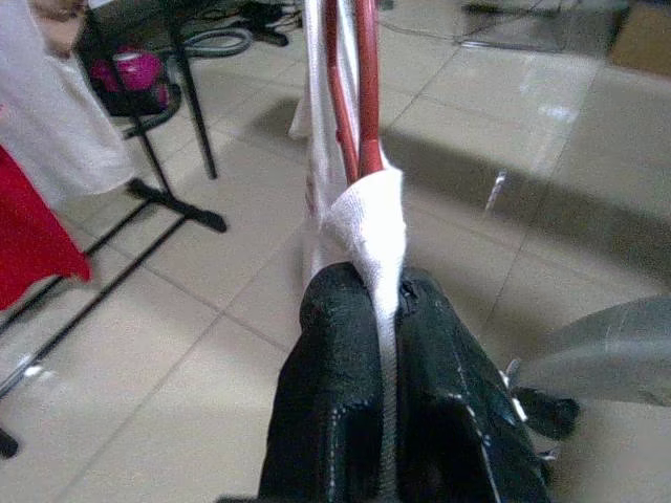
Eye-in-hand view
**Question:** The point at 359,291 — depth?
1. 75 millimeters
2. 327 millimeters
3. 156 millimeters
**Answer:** 1. 75 millimeters

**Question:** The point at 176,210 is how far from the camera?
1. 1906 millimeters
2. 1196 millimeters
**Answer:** 2. 1196 millimeters

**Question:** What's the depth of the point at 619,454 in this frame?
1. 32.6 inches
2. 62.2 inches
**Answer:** 1. 32.6 inches

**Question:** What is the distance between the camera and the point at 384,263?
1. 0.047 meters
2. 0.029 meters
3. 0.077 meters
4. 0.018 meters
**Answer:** 3. 0.077 meters

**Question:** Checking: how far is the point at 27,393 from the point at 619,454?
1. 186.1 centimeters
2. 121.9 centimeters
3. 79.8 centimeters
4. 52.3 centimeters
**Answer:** 2. 121.9 centimeters

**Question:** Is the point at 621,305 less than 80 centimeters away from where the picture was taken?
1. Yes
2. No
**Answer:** 1. Yes

